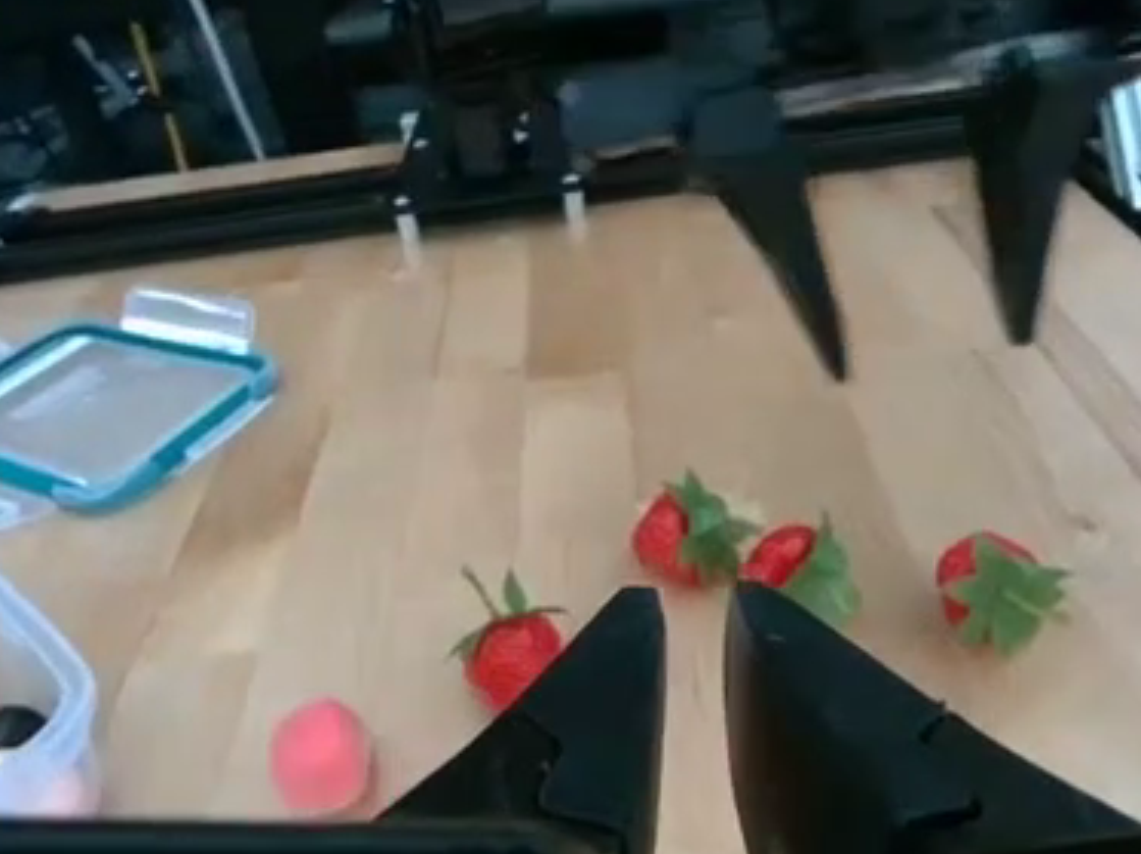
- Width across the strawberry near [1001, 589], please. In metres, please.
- The real width of the strawberry near [1001, 589] is roughly 0.035 m.
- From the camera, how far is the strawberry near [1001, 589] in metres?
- From the lens, the strawberry near [1001, 589] is about 0.301 m away.
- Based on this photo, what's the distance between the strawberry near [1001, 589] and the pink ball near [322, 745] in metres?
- The strawberry near [1001, 589] and the pink ball near [322, 745] are 0.207 m apart.
